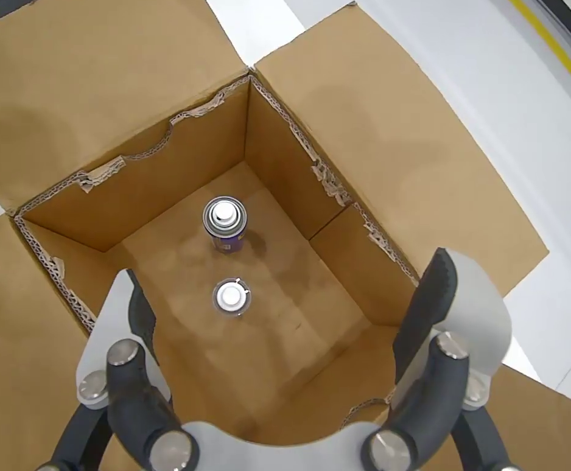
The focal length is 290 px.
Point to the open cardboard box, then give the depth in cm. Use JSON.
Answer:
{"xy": [431, 163], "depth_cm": 25.9}

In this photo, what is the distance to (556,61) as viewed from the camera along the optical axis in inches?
57.11

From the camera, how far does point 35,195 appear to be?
0.732 ft

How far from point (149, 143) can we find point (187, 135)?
37 millimetres

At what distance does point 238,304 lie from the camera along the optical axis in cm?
27.0

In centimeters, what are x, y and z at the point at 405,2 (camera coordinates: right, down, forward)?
(57.1, -111.2, 135.4)

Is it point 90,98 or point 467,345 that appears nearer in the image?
point 467,345

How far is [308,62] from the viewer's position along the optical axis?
0.27m

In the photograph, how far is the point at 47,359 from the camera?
0.648 ft

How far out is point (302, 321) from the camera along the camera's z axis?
37.8 centimetres

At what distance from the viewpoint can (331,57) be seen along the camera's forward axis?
27.2 cm

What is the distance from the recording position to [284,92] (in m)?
0.27

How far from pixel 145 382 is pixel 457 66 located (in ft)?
5.58

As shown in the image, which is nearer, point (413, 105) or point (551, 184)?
point (413, 105)

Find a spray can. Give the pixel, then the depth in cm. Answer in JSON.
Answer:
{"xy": [226, 219], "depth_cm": 28.8}

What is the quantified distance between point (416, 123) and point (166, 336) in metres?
0.35

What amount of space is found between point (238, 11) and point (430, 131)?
40.2cm

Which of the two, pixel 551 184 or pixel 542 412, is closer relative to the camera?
pixel 542 412

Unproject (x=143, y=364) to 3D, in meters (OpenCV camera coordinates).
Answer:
(-0.041, 0.037, 0.084)
